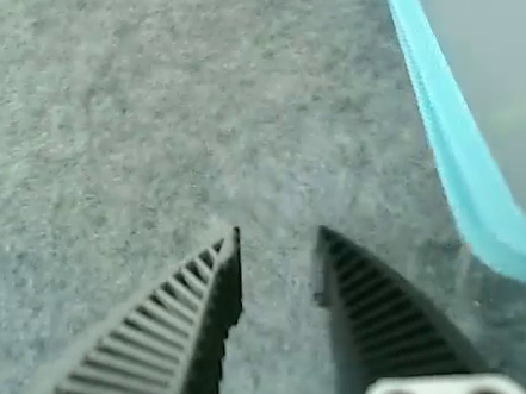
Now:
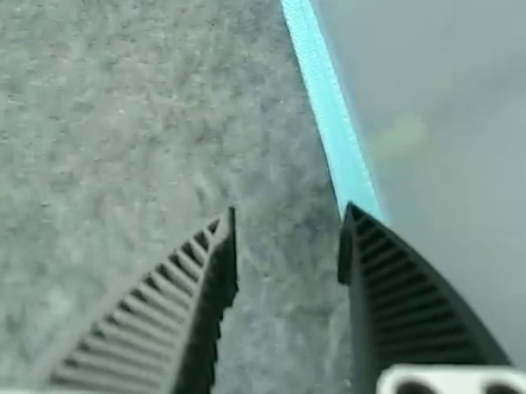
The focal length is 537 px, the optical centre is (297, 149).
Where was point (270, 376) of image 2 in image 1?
hidden
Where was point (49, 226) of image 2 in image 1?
[217, 165]
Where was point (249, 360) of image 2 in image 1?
hidden
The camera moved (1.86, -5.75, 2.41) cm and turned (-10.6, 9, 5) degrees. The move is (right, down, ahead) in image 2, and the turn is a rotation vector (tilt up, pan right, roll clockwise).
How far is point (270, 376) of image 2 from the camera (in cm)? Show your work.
Match in image 1: hidden, so can't triangulate
Estimated depth: about 17.3 cm
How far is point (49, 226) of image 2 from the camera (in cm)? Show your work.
Match in image 1: (217, 165)
Lens distortion: small
With the camera's turn undone = (217, 165) rotated by (10.6, -9, -5) degrees = (124, 75)
Shift in y = 75 - 226 = -151 px
Pixels from centre = 75 - 149 = -74 px
Depth = (focal length * move down - pixels from centre * move ahead) / shift = (537 * (-5.75) - (-74) * 2.41) / (-151) = (-3087.75 - (-178.34)) / (-151) = -2909.41 / (-151) = 19.3 cm
